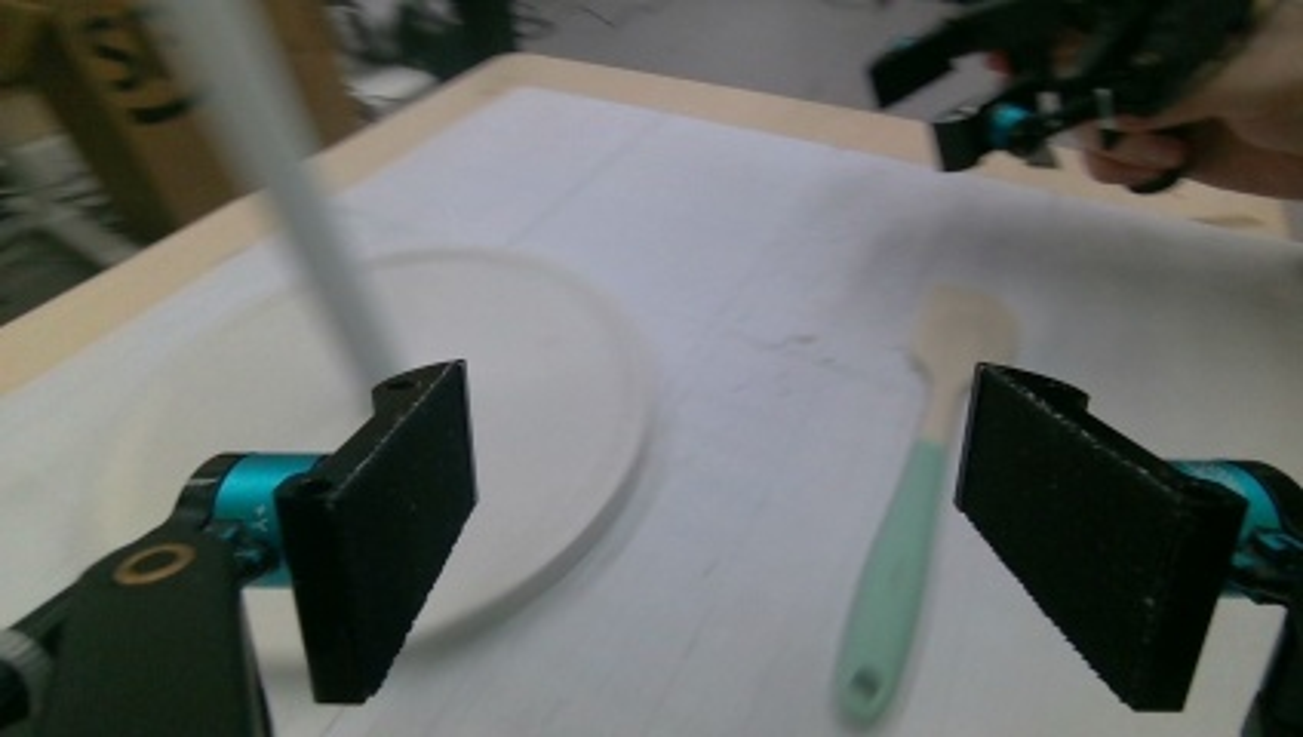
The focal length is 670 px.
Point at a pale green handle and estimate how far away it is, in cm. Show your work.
Pixel: (874, 640)
Edge pixels: (861, 573), (923, 590)
Size in pixels = sqrt((923 - 861)^2 + (590 - 573)^2) = 64 px
Real size: about 2.0 cm
Depth = focal length * real size / size in pixels = 670 * 2.0 / 64 = 20.9 cm
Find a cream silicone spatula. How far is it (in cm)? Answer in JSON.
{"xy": [966, 330], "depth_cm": 30.2}
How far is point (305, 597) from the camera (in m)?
0.068
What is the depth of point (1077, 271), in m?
0.332
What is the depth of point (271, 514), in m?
0.073
